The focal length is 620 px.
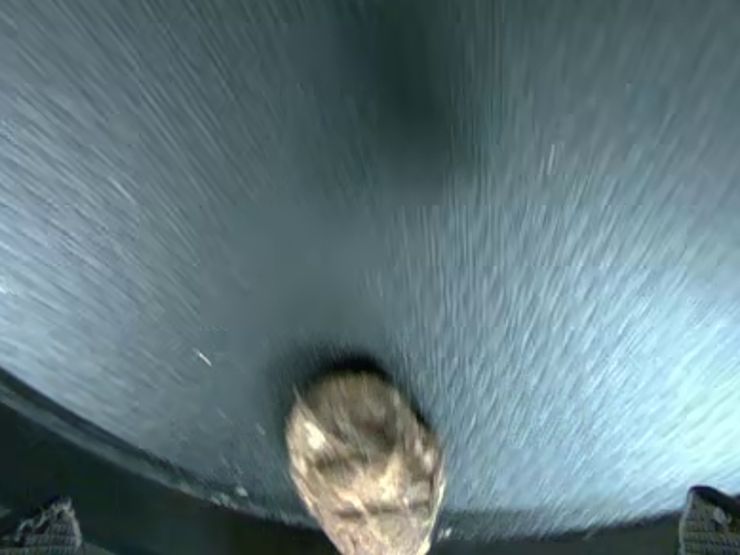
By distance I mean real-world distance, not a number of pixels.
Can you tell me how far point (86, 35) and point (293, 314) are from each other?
2.60 inches

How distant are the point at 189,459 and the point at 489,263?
0.094 metres

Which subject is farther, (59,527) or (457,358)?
(457,358)

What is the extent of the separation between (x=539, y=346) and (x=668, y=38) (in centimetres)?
6.9

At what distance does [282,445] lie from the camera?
6.26 inches

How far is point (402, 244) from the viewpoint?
0.129 metres

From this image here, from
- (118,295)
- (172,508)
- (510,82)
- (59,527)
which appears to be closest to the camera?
(59,527)

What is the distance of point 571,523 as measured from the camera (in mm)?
177

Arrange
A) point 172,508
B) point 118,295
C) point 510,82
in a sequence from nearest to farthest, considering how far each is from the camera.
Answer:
point 510,82, point 118,295, point 172,508

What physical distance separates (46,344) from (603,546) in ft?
0.532

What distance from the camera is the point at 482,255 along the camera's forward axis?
13.1 centimetres

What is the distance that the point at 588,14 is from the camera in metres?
0.107

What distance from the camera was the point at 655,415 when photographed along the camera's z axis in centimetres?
15.5

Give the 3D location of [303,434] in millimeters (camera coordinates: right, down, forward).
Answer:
(-15, 36, 140)

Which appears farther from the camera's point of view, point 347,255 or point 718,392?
point 718,392

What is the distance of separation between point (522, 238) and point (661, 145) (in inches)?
1.25

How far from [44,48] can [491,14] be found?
0.254 ft

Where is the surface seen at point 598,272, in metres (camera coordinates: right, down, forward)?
(0.050, -0.001, 0.133)

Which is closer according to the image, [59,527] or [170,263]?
[59,527]

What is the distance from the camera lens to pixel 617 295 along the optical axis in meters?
0.136

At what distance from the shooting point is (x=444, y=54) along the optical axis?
0.361ft

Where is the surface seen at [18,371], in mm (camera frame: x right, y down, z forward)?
(-83, 22, 146)

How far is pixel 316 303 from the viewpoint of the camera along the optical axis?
136 millimetres
